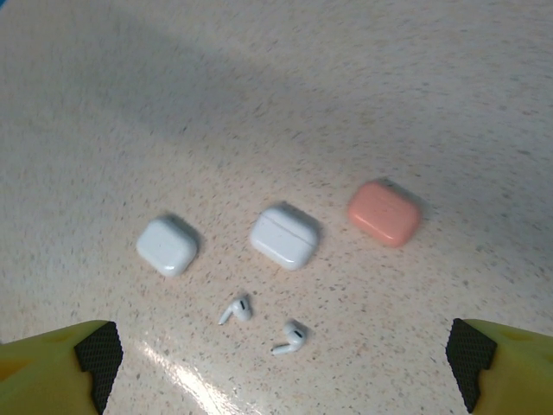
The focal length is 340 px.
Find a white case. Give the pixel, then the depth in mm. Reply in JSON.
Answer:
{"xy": [168, 245], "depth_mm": 323}

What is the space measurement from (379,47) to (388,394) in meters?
0.330

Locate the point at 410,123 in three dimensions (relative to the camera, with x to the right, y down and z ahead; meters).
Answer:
(0.128, -0.084, 0.324)

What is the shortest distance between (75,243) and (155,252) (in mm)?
113

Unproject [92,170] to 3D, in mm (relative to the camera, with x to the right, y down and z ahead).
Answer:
(-214, -46, 389)

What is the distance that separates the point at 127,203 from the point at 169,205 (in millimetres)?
52

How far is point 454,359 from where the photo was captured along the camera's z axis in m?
0.090

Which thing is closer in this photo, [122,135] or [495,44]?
[495,44]

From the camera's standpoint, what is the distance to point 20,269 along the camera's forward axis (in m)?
0.375

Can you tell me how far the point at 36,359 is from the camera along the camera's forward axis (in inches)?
2.67

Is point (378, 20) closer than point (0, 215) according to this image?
Yes

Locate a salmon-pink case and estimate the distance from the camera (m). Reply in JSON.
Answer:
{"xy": [384, 213], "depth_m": 0.287}

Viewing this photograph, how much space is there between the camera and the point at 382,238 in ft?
0.940

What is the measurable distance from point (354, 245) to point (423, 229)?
0.202 feet

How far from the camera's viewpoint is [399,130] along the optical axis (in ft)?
1.065

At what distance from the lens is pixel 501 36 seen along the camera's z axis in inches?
12.86

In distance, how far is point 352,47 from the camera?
1.176 feet

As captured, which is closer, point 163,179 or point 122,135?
point 163,179

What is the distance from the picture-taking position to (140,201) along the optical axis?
36.5 cm
